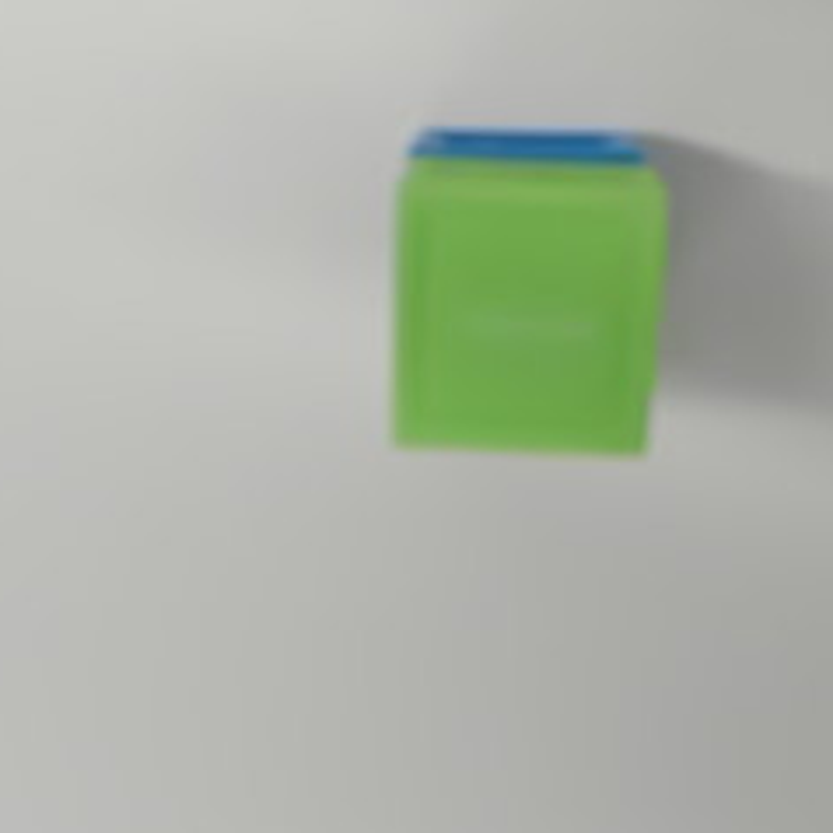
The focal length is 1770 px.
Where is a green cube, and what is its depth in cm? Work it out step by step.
Location: (526, 229)
Endpoints: (402, 288), (660, 295)
Size in pixels = sqrt((660 - 402)**2 + (295 - 288)**2) = 258 px
True size ~ 5.2 cm
Distance = focal length * true size / size in pixels = 1770 * 5.2 / 258 = 35.7 cm
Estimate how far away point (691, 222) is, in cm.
45.9
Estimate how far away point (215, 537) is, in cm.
48.3
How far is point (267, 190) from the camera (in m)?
0.456
